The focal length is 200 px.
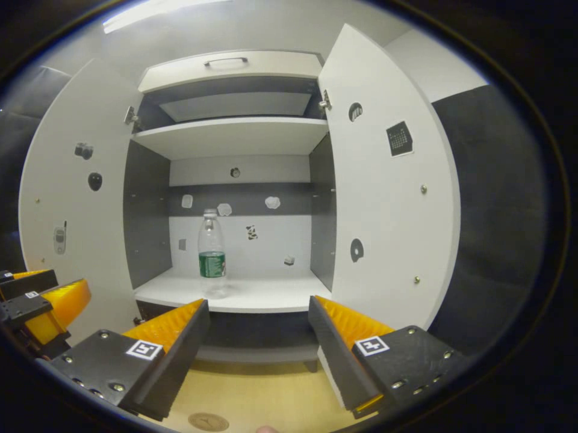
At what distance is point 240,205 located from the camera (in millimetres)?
641

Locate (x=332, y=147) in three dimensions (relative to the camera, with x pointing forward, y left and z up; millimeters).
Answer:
(378, -97, 165)

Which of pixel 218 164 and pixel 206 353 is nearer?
pixel 206 353

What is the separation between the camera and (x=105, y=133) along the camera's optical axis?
21.8cm

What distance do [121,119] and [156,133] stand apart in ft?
0.36

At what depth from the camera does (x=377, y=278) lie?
23.5 centimetres

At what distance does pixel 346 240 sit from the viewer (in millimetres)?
343

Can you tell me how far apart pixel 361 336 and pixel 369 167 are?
250 millimetres

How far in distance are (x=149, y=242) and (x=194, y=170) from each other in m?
0.34

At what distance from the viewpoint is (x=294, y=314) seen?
2.060ft

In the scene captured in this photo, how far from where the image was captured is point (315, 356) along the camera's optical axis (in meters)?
0.39

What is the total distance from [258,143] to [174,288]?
0.53 meters

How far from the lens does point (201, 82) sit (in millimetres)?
358

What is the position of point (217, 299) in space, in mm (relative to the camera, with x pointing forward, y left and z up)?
(375, 154, -215)

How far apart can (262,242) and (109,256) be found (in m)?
0.47

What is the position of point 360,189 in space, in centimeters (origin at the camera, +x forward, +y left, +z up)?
(29.4, -11.7, 4.9)

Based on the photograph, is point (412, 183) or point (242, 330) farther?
point (242, 330)

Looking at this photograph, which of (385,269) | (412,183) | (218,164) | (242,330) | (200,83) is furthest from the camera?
(218,164)

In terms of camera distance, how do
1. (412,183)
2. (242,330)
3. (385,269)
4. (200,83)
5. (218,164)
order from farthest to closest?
(218,164) → (242,330) → (200,83) → (385,269) → (412,183)

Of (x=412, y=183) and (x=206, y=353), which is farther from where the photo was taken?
(x=206, y=353)

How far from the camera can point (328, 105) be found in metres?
0.37

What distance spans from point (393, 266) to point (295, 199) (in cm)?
49.7

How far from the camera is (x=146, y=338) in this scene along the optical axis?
0.203 feet
